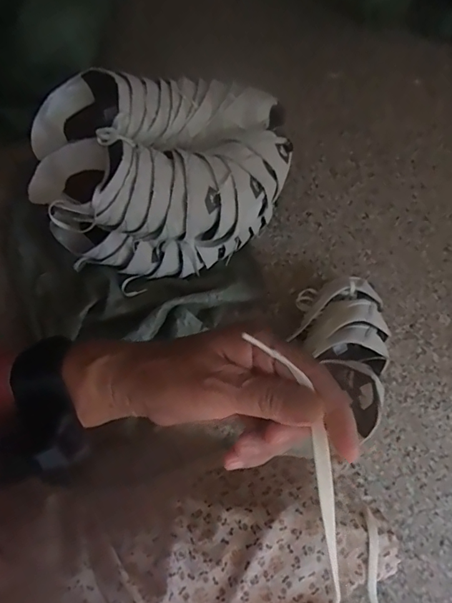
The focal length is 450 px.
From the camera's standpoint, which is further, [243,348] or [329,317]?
[329,317]

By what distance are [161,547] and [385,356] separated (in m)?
0.565

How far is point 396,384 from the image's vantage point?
0.885 metres

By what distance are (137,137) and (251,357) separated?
27.34 inches

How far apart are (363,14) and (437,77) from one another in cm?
33.0

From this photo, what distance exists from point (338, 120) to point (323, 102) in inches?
3.19

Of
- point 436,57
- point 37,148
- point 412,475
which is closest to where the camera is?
point 412,475

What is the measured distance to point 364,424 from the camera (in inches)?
32.33

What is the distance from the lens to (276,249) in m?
1.014

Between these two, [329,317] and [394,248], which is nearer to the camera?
[329,317]

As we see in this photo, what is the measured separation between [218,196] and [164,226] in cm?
10.7

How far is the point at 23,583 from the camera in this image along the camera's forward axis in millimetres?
294

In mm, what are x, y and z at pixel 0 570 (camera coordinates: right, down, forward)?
(-141, 169, 284)

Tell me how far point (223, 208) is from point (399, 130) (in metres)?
0.714

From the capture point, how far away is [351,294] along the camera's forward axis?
84.0cm

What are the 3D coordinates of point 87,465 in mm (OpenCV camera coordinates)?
(-250, 294, 815)

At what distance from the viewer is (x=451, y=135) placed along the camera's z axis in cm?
121.4

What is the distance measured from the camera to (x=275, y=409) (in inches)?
9.35

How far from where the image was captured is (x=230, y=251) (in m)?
0.943

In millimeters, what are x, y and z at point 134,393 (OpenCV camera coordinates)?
(-54, 54, 268)

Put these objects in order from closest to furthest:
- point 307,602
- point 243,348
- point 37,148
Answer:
1. point 243,348
2. point 307,602
3. point 37,148

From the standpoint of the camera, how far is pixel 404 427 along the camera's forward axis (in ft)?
2.781

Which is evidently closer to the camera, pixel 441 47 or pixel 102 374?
pixel 102 374
